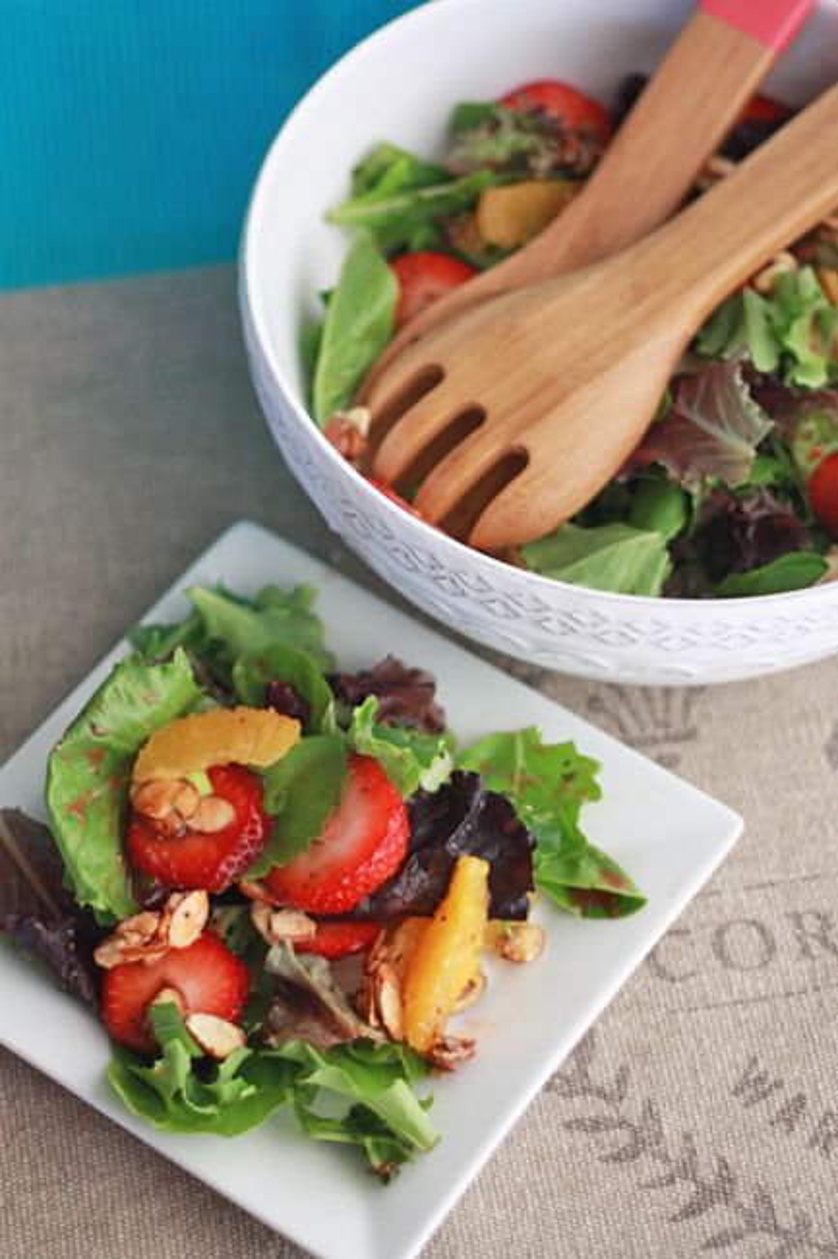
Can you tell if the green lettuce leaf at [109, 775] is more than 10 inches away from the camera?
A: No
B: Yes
B
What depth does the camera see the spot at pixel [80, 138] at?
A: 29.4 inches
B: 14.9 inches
A
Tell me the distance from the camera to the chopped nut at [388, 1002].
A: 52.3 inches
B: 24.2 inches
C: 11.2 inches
B
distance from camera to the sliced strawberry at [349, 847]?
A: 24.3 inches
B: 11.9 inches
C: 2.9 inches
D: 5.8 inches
A
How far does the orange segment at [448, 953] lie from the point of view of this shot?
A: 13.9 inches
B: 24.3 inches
B
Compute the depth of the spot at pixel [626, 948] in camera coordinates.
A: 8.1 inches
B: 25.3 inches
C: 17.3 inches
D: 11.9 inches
B
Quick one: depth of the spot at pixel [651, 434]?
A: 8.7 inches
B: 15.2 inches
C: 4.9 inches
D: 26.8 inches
D
